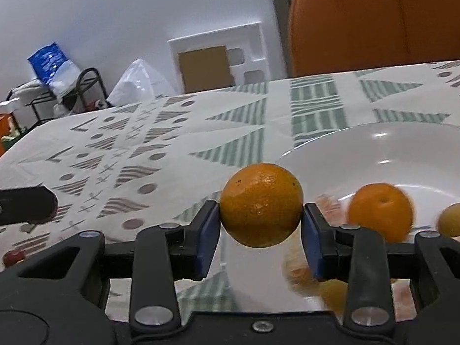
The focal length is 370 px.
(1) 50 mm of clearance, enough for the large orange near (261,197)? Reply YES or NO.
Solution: YES
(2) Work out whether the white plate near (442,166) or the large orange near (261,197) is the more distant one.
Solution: Looks like the white plate.
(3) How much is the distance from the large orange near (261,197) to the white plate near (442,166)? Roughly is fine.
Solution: roughly 175 mm
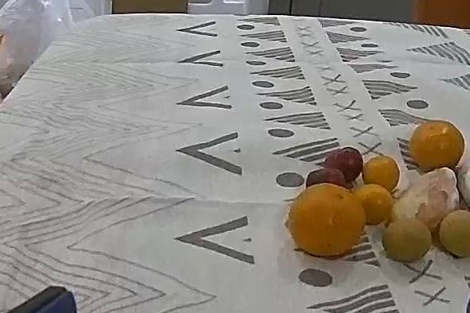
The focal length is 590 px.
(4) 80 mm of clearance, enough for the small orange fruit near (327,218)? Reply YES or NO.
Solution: YES
